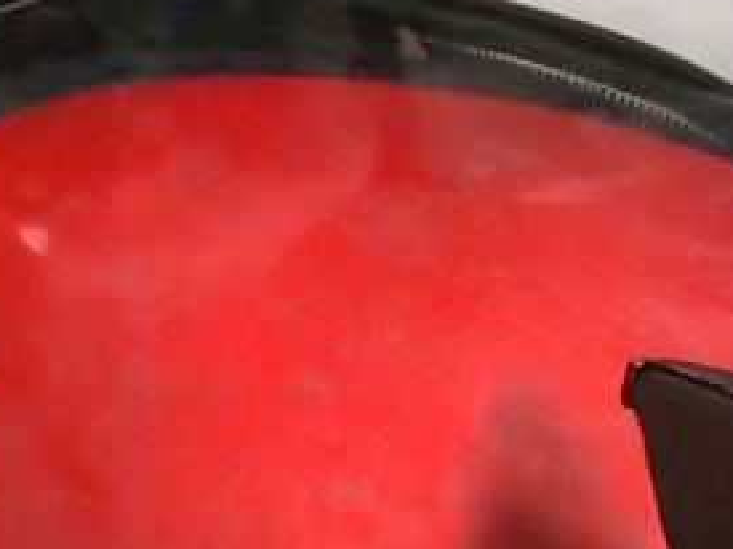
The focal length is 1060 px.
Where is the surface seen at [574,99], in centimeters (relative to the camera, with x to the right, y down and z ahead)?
(3.2, -2.7, 17.3)

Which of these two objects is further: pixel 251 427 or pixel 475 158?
pixel 475 158

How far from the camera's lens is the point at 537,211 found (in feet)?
0.51

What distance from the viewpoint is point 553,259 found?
15.0cm

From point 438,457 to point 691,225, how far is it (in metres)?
0.06

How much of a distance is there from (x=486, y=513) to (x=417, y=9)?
3.74 inches

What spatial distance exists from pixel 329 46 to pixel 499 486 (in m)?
0.08

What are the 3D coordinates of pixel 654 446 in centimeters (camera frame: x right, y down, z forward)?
(2.9, 1.8, 11.2)

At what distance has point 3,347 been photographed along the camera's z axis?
129 mm

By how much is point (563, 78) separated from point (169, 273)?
7.5 cm

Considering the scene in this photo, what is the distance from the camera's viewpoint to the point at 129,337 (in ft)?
0.43

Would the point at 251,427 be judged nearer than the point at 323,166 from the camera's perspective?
Yes

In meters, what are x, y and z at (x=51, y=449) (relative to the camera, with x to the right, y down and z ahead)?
(-0.037, 0.020, 0.119)

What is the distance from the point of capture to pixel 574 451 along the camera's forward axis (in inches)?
4.97

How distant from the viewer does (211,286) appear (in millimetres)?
140

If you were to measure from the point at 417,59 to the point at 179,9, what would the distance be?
1.55 inches

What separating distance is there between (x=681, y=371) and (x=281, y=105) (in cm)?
8.1

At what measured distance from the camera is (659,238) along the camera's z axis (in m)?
0.15

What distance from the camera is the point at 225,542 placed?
0.11 m

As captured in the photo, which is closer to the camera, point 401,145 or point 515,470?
point 515,470

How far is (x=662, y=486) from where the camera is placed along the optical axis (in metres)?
0.11
